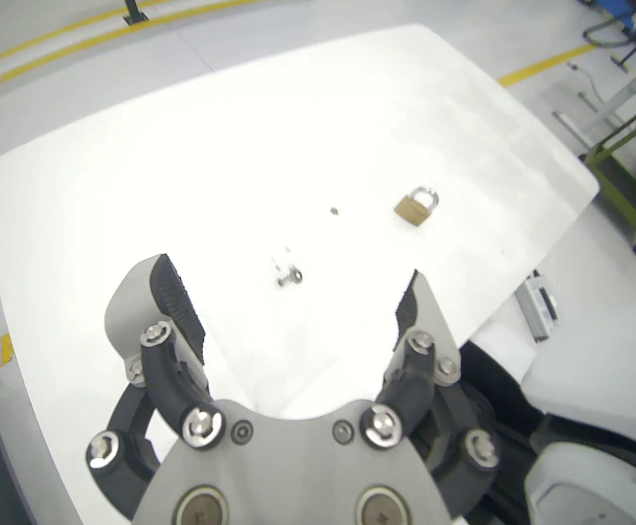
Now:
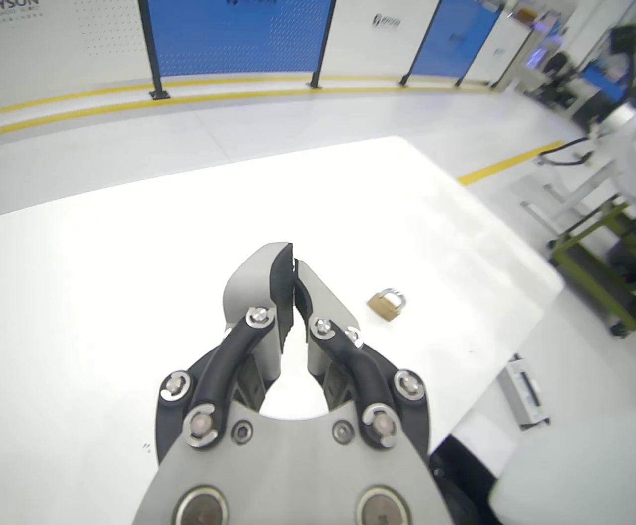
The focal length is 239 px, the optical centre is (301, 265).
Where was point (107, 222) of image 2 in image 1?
[108, 145]
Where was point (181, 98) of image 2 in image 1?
[159, 18]
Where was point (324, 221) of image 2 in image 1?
[341, 125]
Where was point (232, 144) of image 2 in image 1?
[224, 64]
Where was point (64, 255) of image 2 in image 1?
[72, 184]
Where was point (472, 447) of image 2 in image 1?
[491, 352]
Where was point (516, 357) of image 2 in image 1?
[535, 273]
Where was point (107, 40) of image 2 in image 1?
out of view
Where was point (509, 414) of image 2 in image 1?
[525, 327]
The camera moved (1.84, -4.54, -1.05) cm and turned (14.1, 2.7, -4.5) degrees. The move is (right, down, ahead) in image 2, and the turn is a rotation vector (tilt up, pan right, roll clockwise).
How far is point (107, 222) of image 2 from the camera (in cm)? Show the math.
In image 1: (108, 145)
Lens distortion: too large to triangulate
Depth ≈ 36.4 cm
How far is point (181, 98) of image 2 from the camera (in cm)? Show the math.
In image 1: (159, 18)
Lens distortion: too large to triangulate
Depth ≈ 168.7 cm
